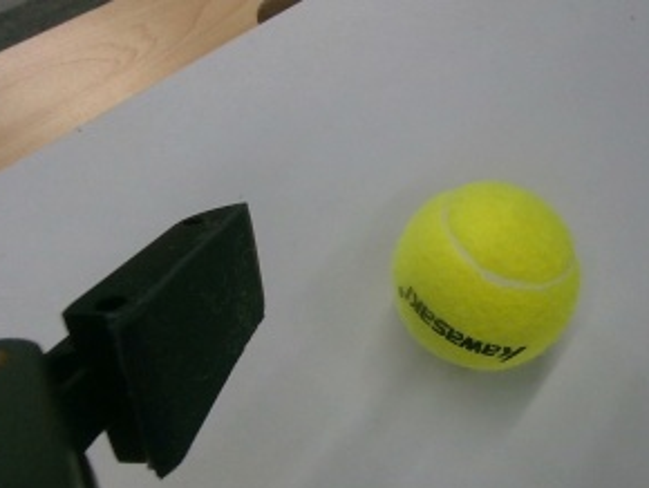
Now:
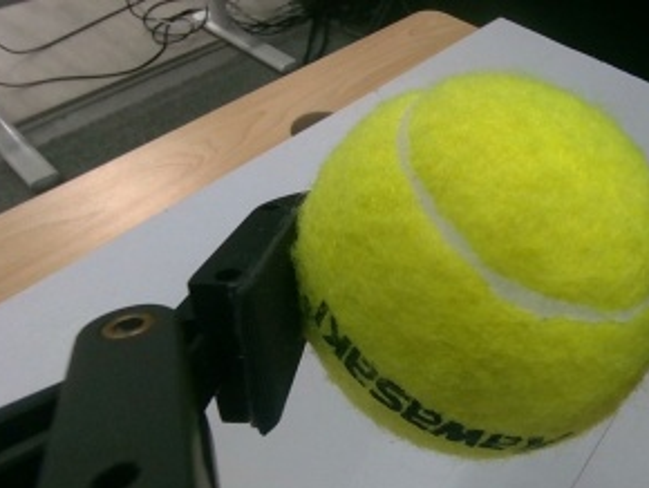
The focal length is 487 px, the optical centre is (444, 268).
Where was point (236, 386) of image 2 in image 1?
on the gripper
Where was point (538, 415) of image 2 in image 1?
moved
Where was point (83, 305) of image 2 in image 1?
out of view
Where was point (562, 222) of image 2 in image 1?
moved
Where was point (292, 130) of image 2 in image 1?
[258, 16]
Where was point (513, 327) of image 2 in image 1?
moved
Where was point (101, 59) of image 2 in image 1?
out of view
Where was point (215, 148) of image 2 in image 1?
[154, 38]
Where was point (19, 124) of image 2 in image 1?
out of view
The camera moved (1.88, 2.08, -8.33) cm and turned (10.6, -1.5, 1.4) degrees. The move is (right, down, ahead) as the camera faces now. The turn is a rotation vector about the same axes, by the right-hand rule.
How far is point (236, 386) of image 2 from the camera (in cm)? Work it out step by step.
Same point in image 1: it moves with the camera, so can't triangulate
Depth ~ 8.1 cm
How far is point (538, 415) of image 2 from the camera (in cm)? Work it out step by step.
Same point in image 1: it moved, so can't triangulate
Depth ~ 7.6 cm
